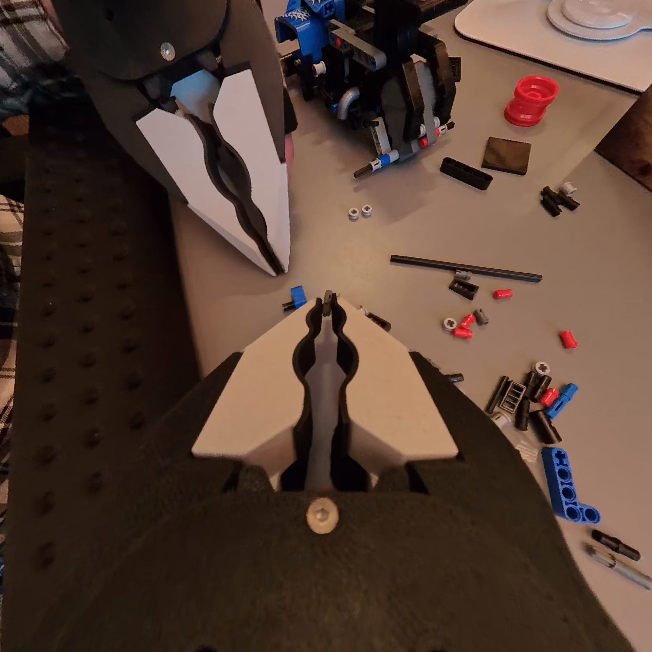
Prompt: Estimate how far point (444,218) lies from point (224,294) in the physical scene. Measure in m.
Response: Around 0.167 m

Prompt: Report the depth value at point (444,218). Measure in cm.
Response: Around 20.1 cm

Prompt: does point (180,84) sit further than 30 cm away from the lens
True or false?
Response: False

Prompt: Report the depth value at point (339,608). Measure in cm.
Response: Around 4.0 cm

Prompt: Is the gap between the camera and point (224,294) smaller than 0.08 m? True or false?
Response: False

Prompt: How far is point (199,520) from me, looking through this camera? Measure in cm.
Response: Around 4.8 cm

